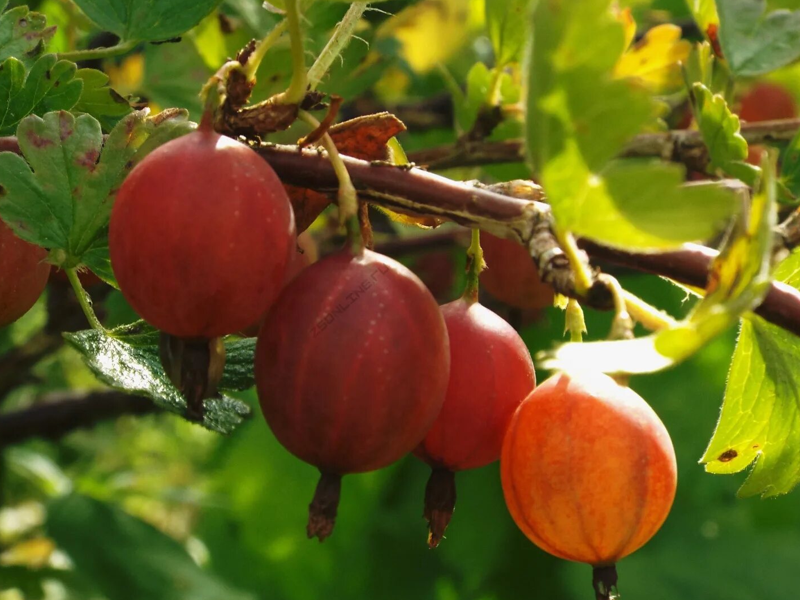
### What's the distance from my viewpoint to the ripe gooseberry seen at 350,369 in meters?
0.153

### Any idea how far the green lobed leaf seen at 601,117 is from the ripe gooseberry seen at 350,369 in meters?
0.033

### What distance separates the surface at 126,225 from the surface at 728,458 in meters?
0.078

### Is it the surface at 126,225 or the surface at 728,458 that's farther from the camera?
surface at 728,458

